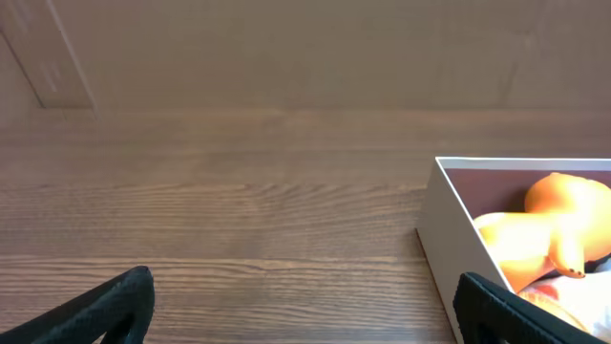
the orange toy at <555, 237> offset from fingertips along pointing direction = 0.108 m
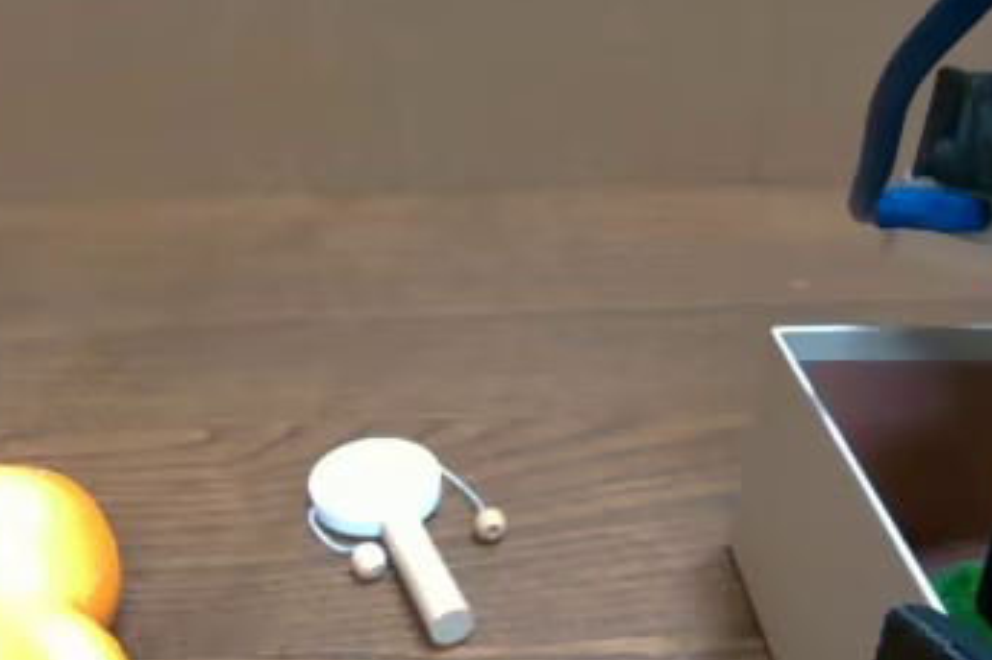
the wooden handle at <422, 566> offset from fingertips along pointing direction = 0.170 m
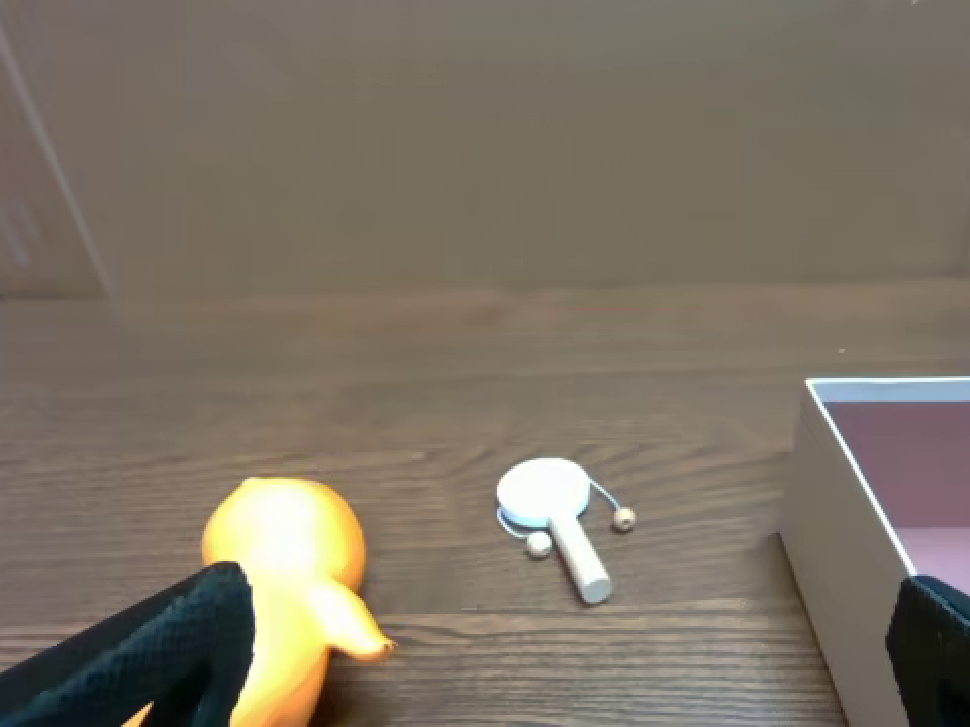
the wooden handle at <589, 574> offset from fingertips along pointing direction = 0.154 m
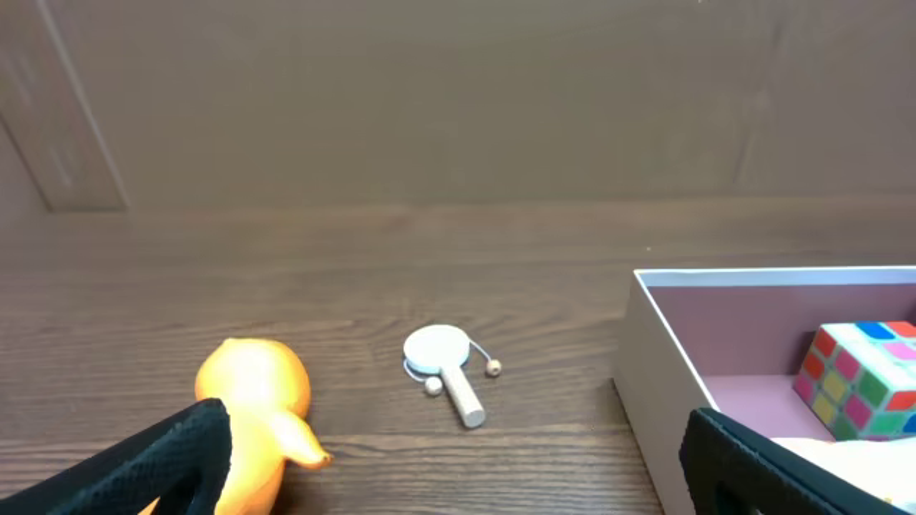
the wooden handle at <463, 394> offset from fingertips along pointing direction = 0.164 m
